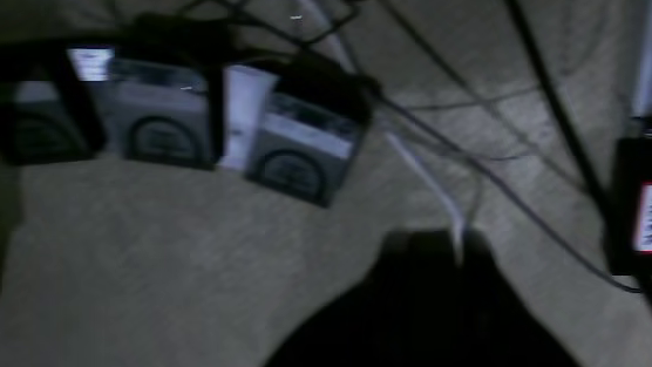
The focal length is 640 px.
Prompt: The spot at (119, 360) further away than the spot at (282, 151)? Answer in JSON.
Response: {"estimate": true}

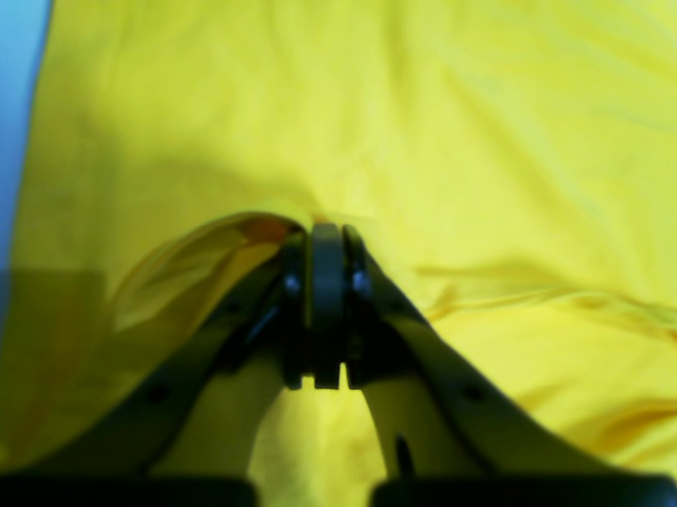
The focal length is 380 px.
Prompt: The spot at (357, 345) further away than the spot at (229, 377)? Answer in JSON.
Response: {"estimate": true}

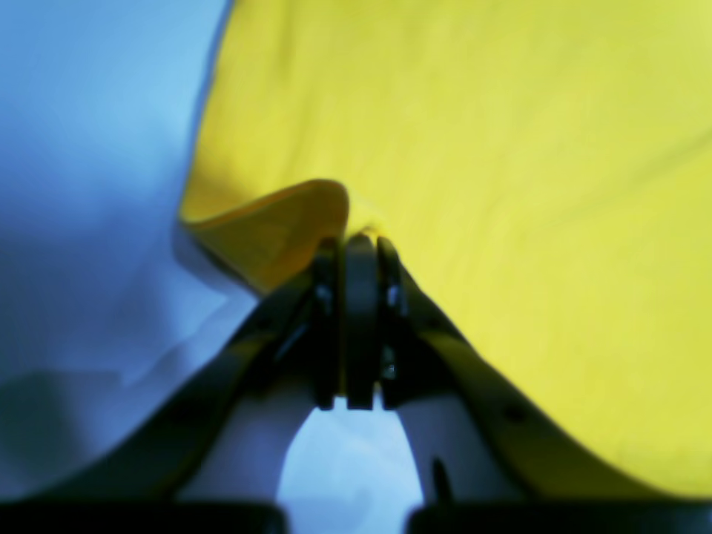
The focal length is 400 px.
Prompt: The spot at (67, 321) further away than the spot at (582, 202)? Answer in JSON.
Response: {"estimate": false}

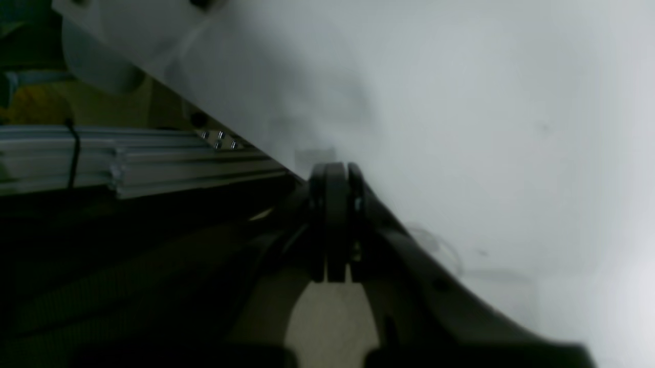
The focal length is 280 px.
Prompt: The spot at (320, 20) further away than the spot at (260, 67)? Answer in JSON.
Response: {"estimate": false}

